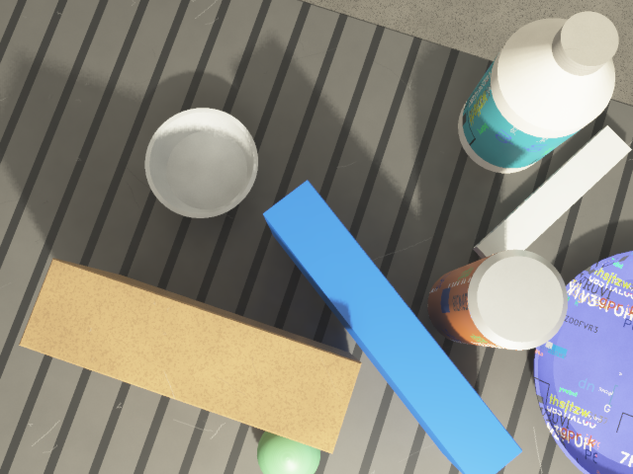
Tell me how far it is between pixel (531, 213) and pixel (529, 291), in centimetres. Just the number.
14.2
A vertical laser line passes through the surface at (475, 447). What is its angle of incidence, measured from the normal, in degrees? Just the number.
0
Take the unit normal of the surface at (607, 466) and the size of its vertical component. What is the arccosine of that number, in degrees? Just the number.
33
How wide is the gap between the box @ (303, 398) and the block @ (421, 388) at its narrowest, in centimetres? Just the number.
0.8
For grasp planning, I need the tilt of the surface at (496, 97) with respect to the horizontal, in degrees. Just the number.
90
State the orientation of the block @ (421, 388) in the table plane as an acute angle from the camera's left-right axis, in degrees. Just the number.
52
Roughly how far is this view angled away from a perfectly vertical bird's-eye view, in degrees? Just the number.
8
